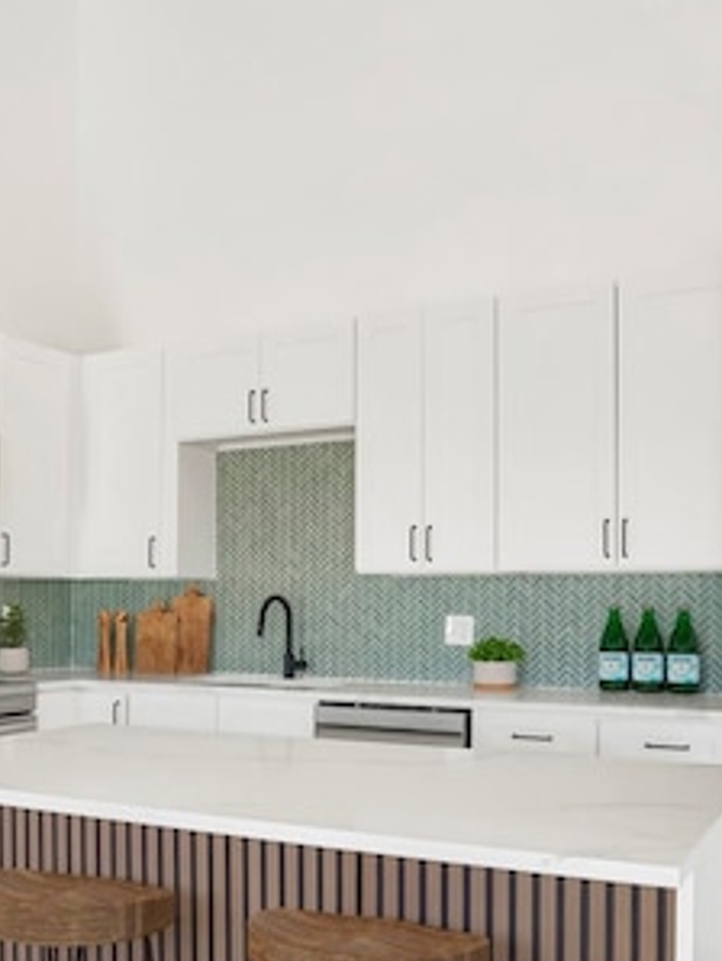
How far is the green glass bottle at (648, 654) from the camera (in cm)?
402.3
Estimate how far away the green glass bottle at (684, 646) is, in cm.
399.0
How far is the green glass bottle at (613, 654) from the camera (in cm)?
410.5
